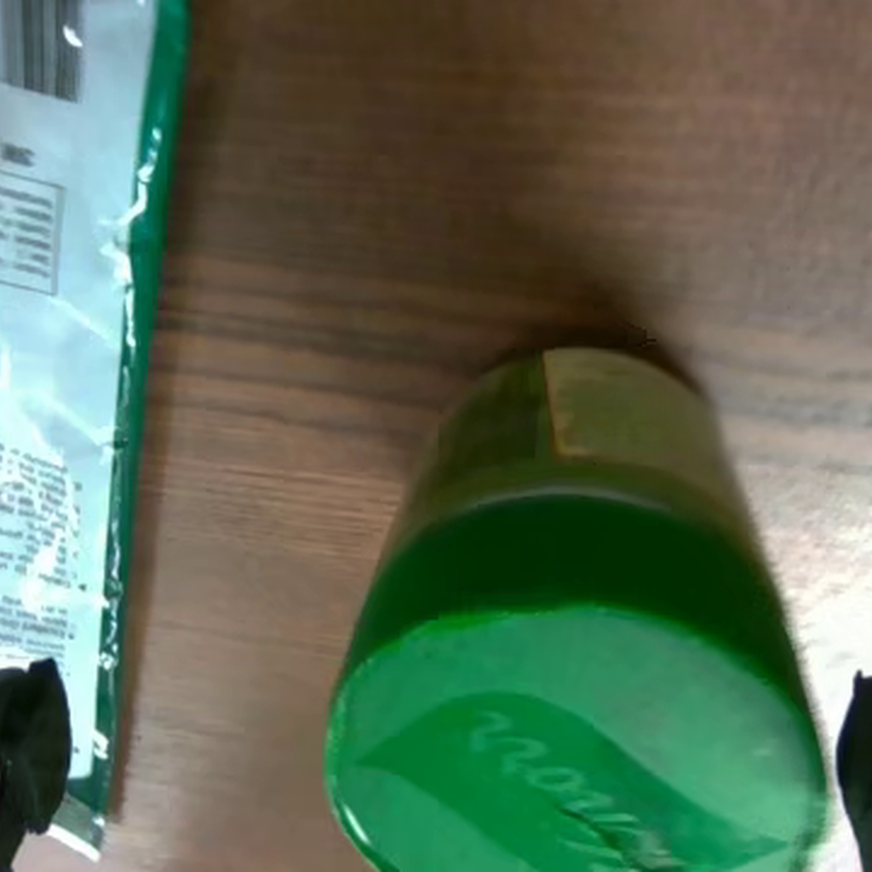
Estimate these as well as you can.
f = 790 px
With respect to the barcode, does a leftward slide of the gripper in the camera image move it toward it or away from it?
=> toward it
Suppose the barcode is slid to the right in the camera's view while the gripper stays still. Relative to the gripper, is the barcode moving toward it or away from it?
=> toward it
